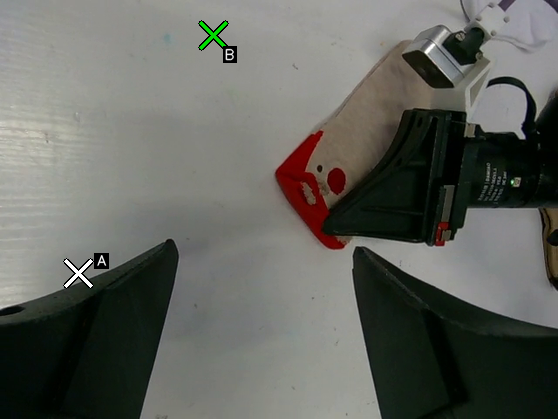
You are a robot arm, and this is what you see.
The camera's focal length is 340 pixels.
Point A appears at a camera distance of 8.5 inches.
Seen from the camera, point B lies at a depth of 9.8 inches.
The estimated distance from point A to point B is 7.5 inches.
